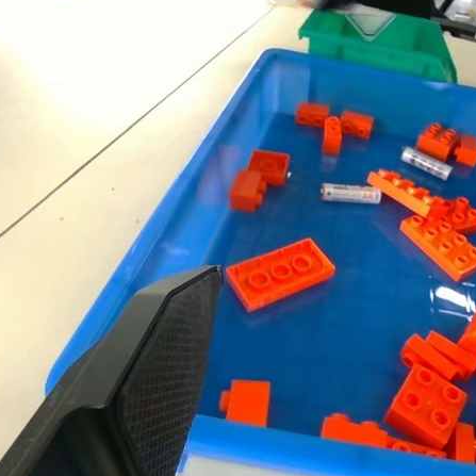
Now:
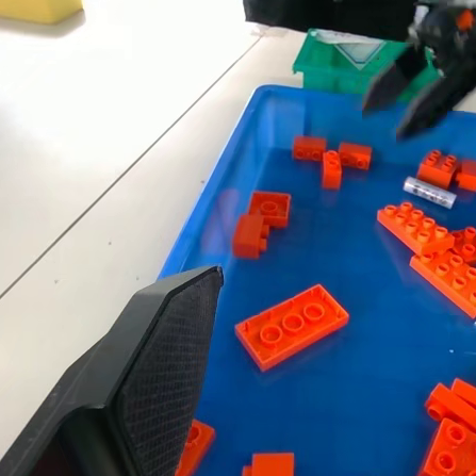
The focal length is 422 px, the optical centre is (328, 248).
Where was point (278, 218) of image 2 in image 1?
[276, 176]
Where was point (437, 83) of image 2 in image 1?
moved
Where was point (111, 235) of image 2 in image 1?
[115, 182]
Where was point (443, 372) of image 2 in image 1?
[420, 326]
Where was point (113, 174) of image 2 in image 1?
[120, 126]
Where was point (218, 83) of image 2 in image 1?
[229, 48]
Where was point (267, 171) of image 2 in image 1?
[270, 133]
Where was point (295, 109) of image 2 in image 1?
[300, 74]
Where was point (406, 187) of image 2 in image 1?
[404, 157]
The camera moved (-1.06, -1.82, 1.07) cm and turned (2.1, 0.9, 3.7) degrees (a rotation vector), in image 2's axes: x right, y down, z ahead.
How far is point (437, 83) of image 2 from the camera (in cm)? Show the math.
In image 1: it moved, so can't triangulate
Depth by eye ≈ 30.5 cm
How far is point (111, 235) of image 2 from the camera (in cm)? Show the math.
In image 1: (115, 182)
Lens distortion: small
With the camera's turn undone = (115, 182) rotated by (-2.1, -0.9, -3.7) degrees = (104, 211)
Disparity in y = 211 − 235 = -24 px
Pixels from centre = 211 − 248 = -37 px
Depth = (focal length × move down − pixels from centre × move ahead) ÷ disparity = (422 × (-1.82) − (-37) × 1.07) ÷ (-24) = (-768.04 − (-39.59)) ÷ (-24) = -728.45 ÷ (-24) = 30.4 cm
